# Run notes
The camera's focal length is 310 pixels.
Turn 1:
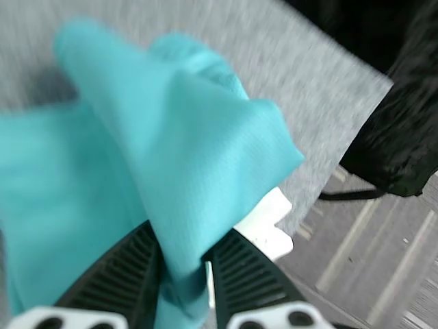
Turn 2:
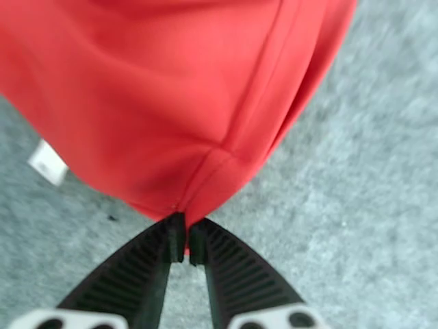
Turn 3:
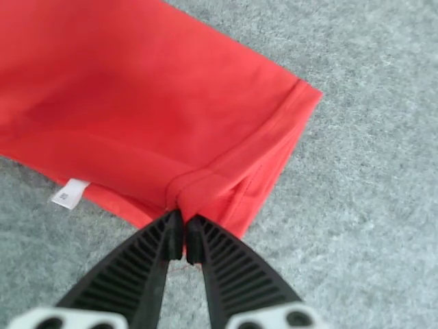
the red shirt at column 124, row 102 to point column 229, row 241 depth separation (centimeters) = 8.2
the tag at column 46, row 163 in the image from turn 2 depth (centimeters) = 13.4
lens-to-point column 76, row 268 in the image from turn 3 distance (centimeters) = 20.6
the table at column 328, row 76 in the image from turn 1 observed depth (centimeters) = 29.6
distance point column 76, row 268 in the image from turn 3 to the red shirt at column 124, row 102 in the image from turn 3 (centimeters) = 11.3
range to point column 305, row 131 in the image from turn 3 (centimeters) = 21.7
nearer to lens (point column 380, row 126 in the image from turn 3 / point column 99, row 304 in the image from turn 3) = point column 99, row 304 in the image from turn 3
